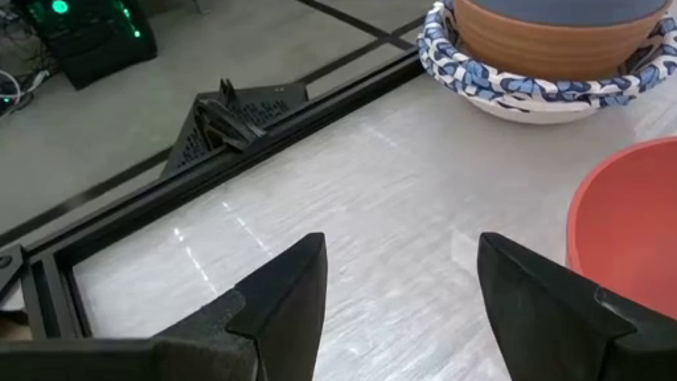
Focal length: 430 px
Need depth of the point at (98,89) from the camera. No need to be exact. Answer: 186 cm or so.
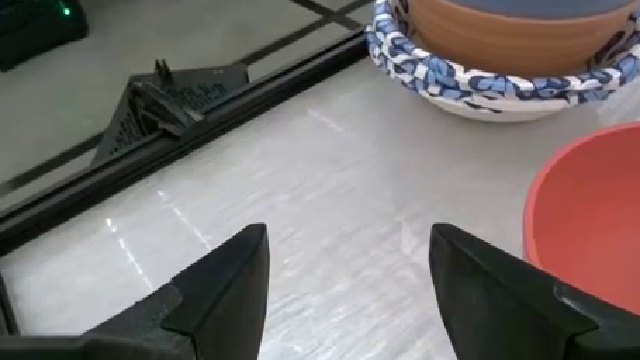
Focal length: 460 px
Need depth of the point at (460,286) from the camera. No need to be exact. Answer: 9 cm or so.
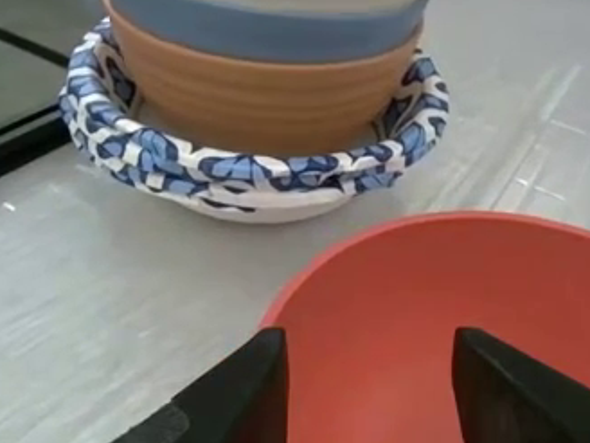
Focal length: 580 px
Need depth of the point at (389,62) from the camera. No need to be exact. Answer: 25 cm or so.
